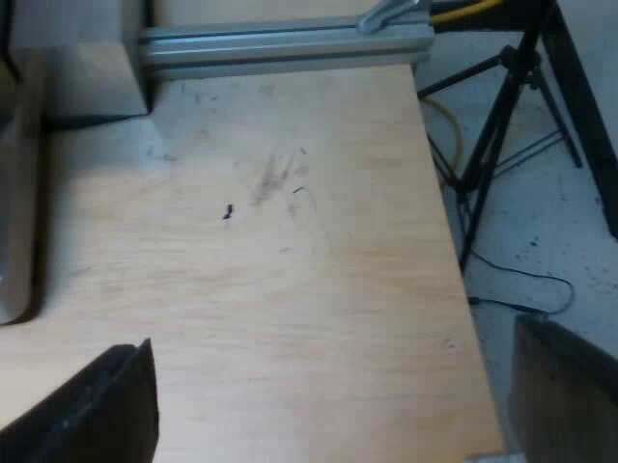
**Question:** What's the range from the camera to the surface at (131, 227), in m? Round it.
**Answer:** Around 0.43 m.

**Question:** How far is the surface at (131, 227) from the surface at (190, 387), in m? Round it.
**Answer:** Around 0.13 m.

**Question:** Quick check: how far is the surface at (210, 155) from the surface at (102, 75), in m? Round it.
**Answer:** Around 0.10 m.

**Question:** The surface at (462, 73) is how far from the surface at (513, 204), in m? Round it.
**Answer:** Around 0.41 m.

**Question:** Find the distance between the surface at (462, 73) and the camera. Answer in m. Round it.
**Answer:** Around 1.08 m.

